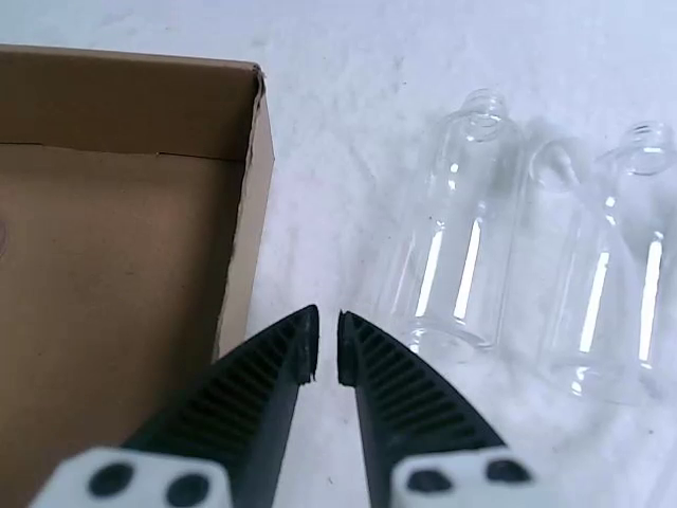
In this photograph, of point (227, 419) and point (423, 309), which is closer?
point (227, 419)

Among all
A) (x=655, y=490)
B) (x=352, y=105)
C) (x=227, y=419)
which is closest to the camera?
(x=227, y=419)

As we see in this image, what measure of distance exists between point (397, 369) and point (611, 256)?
143 mm

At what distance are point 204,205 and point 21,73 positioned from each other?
81 millimetres

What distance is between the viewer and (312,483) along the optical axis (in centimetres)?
16.6

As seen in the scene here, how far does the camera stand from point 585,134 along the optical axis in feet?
0.76

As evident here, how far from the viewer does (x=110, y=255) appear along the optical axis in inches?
7.88

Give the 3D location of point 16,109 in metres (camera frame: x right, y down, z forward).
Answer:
(-0.136, -0.059, 0.195)

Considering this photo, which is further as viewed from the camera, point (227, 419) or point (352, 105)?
point (352, 105)

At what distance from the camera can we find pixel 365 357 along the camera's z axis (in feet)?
0.36

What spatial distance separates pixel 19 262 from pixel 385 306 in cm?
14.9

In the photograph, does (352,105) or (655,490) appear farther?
(352,105)

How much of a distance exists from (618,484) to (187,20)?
0.921 feet

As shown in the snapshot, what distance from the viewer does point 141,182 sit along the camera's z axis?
0.21 meters

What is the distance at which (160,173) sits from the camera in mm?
217

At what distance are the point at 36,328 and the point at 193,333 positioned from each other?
0.06m

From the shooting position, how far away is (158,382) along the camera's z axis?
7.13 inches

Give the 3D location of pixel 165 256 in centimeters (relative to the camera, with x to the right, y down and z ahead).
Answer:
(-7.7, 0.1, 20.1)

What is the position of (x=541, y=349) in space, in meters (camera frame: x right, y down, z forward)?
(0.075, 0.037, 0.185)

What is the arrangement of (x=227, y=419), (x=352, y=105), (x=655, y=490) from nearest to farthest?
(x=227, y=419)
(x=655, y=490)
(x=352, y=105)

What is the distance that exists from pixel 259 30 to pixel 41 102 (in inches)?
4.37

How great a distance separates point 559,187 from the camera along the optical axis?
216 millimetres

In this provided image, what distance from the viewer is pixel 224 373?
102 mm
